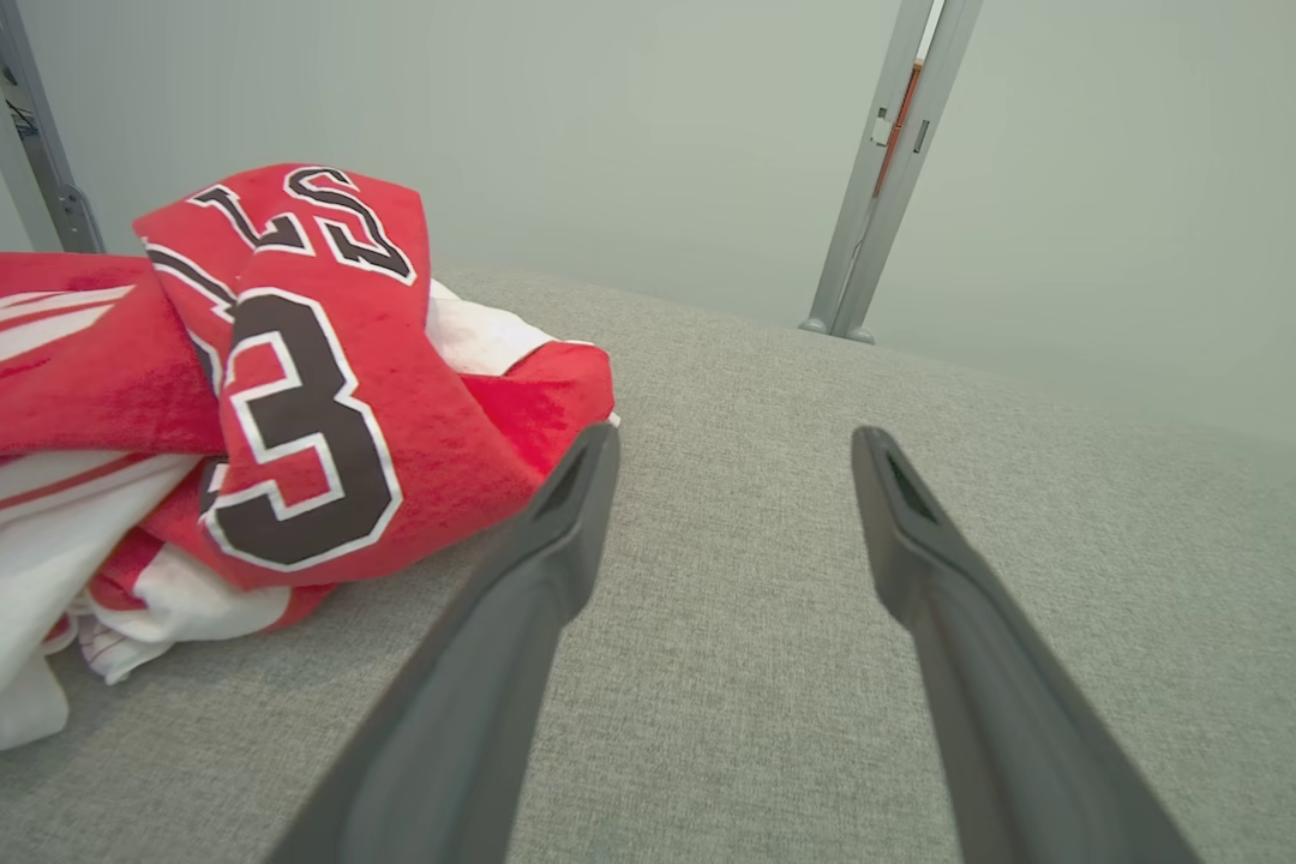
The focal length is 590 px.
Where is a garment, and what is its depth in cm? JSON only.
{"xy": [256, 418], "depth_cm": 14.4}
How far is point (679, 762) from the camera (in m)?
0.182
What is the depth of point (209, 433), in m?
0.158
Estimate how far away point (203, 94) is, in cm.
66.3
